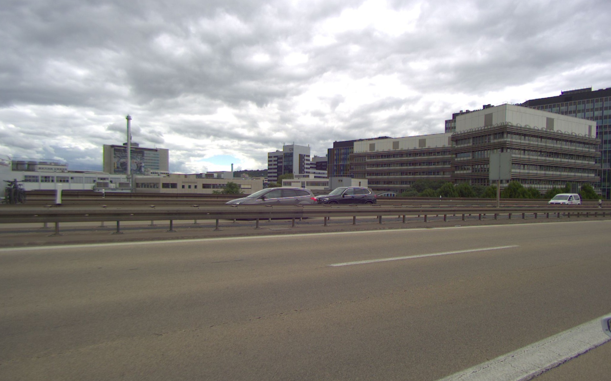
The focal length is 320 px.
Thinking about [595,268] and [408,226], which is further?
[408,226]

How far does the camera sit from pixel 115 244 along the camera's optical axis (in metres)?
7.17

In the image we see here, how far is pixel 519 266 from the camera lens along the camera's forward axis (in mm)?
6175

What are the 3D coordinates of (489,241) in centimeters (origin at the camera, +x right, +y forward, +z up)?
(529, 905, -141)

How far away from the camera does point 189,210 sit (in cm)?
928

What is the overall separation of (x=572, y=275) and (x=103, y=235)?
32.6 feet

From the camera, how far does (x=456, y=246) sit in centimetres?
820

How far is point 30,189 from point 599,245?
66.7ft

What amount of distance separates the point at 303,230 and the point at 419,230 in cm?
404

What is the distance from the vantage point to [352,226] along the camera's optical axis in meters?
11.3

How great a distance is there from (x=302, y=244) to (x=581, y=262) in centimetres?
605

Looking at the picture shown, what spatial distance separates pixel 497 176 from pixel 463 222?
243 inches

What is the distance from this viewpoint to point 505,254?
7315mm

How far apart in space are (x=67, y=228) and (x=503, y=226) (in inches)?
600

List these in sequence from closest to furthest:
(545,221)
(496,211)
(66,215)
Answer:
1. (66,215)
2. (545,221)
3. (496,211)

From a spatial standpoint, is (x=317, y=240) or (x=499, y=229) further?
(x=499, y=229)

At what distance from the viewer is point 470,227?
1209 centimetres

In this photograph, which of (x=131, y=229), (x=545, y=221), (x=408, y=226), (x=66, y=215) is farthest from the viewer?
(x=545, y=221)

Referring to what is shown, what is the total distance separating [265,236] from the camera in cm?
884

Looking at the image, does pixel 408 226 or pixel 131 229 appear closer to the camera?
pixel 131 229

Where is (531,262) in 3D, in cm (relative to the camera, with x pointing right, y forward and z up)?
(474, 658, -145)

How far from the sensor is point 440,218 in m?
14.7

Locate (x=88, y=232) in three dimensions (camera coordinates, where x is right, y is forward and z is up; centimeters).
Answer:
(-547, 806, -102)
